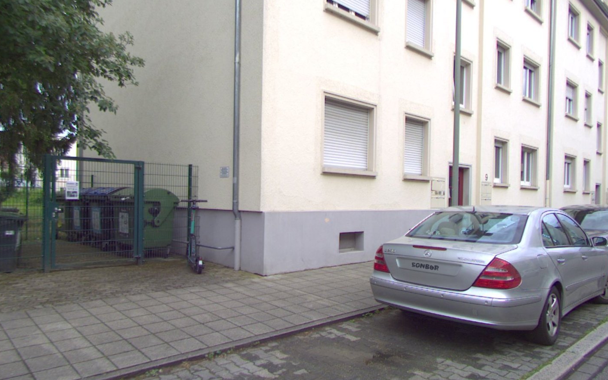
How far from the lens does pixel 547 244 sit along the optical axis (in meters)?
4.90

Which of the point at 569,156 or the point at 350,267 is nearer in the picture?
the point at 350,267

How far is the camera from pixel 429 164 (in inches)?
453

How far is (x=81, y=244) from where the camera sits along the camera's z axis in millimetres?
10295

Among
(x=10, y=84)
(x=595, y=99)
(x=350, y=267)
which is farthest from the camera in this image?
(x=595, y=99)

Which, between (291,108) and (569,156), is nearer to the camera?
(291,108)

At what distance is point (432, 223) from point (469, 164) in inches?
328

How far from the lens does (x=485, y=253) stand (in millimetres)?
4414

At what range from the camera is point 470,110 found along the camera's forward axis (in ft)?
43.6

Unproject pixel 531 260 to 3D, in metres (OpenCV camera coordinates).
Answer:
(2.26, 0.69, 4.53)

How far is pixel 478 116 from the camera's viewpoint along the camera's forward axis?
1375 centimetres

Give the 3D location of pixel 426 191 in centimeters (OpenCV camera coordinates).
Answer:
(309, 3, 1134)

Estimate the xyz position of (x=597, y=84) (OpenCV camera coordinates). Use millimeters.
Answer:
(14043, -4859, 22415)

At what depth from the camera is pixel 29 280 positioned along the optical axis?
6.02m

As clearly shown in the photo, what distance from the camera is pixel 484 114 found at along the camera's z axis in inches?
543

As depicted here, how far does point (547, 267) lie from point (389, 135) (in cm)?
580

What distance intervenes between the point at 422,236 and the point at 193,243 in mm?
4295

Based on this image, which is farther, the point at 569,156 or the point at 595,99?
the point at 595,99

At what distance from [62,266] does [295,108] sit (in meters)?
4.87

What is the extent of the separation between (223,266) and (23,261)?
3.75m

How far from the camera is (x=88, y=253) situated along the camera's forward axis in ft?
28.9

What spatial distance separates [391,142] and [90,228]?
7432 mm

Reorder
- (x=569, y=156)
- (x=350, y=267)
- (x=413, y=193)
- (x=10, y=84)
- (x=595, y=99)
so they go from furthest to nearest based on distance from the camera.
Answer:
(x=595, y=99) > (x=569, y=156) > (x=413, y=193) > (x=350, y=267) > (x=10, y=84)
